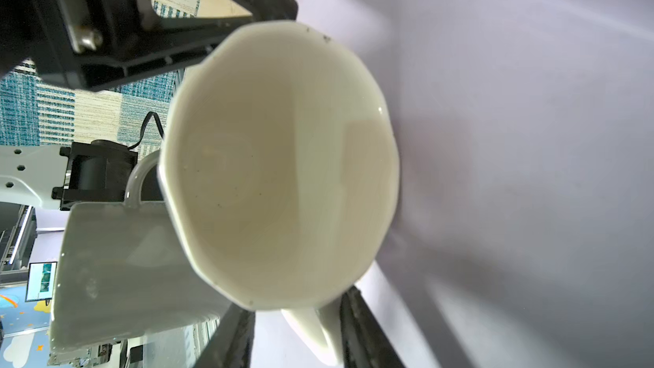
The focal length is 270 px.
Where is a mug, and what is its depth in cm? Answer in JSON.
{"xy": [130, 289], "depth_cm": 13.1}
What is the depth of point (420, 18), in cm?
10.2
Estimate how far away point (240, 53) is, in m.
0.075
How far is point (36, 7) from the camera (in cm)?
8.2
